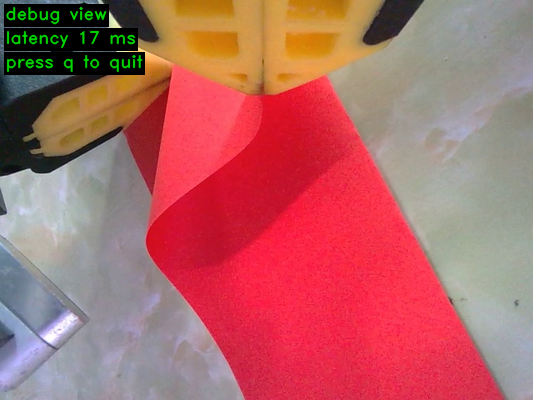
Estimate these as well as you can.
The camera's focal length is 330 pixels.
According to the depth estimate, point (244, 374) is 14.3 cm from the camera.
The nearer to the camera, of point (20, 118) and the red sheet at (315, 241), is point (20, 118).
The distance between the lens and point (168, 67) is 12.8 cm.
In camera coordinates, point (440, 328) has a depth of 10.4 cm.
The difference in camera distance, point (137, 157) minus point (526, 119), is 6.9 cm.
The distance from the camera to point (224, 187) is 13.4 cm.
